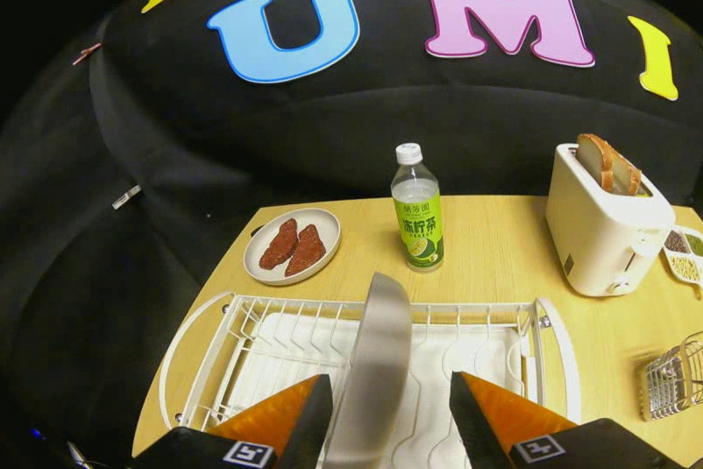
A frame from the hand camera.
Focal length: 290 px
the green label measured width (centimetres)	5.7
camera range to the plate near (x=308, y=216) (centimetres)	57.2
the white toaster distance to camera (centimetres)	25.3
